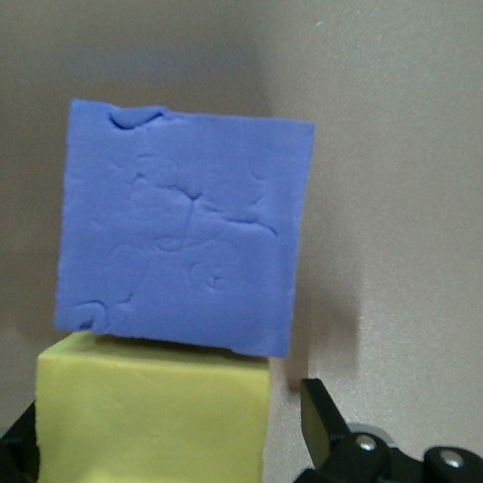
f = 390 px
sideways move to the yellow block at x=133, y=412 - Left 1.1 cm.
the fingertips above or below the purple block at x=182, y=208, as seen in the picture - Below.
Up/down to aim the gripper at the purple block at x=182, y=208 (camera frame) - Up.
